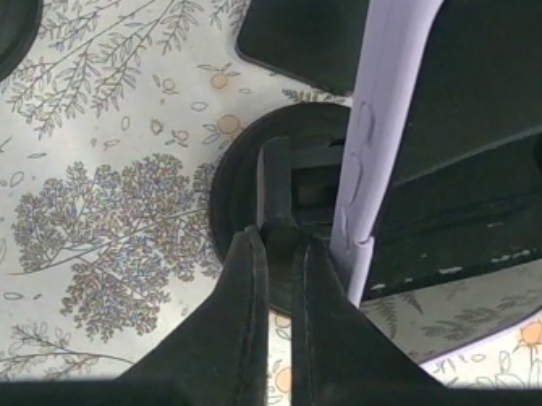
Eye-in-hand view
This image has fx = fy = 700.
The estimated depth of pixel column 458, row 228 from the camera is 14.0 cm.
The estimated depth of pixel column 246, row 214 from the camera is 35.4 cm.
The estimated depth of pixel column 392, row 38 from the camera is 8.5 cm.
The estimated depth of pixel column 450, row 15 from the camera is 8.4 cm.
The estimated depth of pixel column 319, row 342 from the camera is 8.9 cm.
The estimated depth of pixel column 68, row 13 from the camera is 36.2 cm.
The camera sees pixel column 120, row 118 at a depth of 35.7 cm.
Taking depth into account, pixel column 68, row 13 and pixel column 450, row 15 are 31.5 cm apart.
